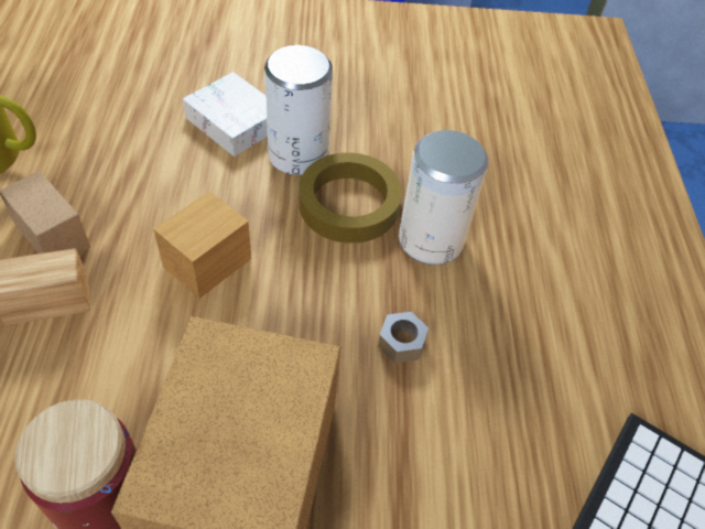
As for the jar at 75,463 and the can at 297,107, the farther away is the can.
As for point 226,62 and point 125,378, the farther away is point 226,62.
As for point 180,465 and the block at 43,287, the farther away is the block at 43,287.
